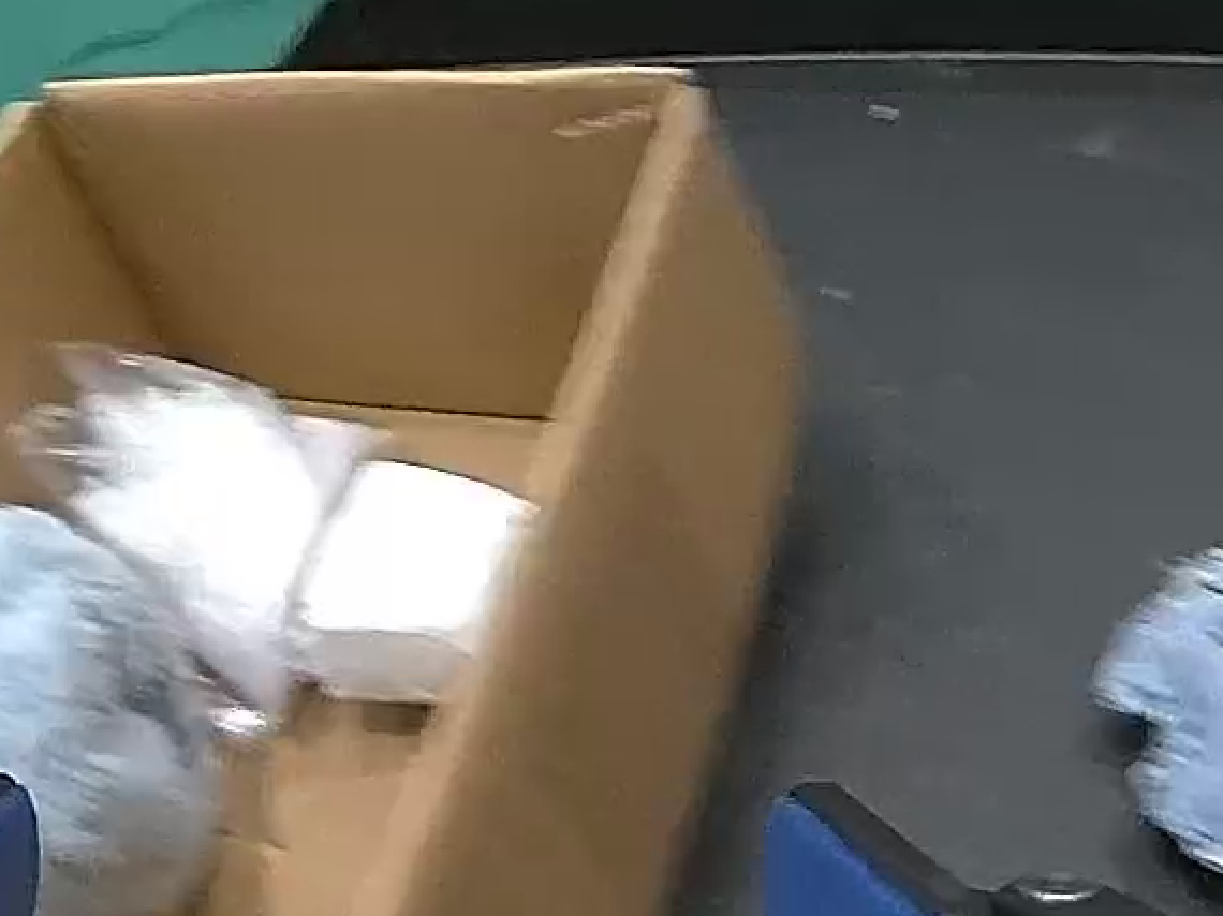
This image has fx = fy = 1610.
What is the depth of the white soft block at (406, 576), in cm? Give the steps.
Actual size ≈ 4.8 cm
Endpoints: (356, 702), (449, 473)
Size in pixels = sqrt((449 - 356)^2 + (702 - 473)^2) = 247 px
Distance from the camera = focal length * actual size / size in pixels = 1610 * 4.8 / 247 = 31.3 cm
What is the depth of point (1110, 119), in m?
0.369
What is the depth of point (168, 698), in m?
0.289
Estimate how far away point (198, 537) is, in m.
0.326
